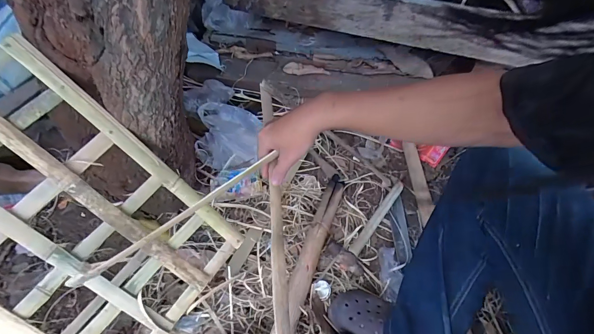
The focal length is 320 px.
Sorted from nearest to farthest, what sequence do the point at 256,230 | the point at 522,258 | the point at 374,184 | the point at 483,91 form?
the point at 483,91 < the point at 522,258 < the point at 256,230 < the point at 374,184

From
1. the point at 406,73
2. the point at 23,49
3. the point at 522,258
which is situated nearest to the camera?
the point at 522,258

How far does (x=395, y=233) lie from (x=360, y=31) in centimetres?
55.7

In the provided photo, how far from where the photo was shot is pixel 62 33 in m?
0.493

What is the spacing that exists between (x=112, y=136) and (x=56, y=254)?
205 mm

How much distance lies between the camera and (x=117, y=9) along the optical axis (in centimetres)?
44.0

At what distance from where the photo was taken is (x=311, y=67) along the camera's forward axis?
1.022 m

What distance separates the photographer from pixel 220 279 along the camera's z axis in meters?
0.675

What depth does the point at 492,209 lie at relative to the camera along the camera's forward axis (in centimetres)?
48.9

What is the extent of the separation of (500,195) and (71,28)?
67.9cm

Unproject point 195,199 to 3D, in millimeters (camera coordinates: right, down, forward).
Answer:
(-193, 63, 614)

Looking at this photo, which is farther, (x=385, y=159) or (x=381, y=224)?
(x=385, y=159)

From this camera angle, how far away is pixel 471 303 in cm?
53.2

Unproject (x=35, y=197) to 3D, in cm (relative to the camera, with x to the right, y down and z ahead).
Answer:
(-40.3, 4.7, 49.4)

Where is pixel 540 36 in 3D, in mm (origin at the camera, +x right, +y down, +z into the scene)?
(620, -332, 826)

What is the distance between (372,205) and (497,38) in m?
0.544

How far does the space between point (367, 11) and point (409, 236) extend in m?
0.597

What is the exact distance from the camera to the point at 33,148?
1.625 feet

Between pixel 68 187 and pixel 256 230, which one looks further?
pixel 256 230

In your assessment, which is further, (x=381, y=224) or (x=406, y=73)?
(x=406, y=73)

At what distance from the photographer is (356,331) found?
61.5 cm

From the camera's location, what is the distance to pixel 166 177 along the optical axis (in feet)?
1.933

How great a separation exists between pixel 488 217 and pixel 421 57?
26.42 inches
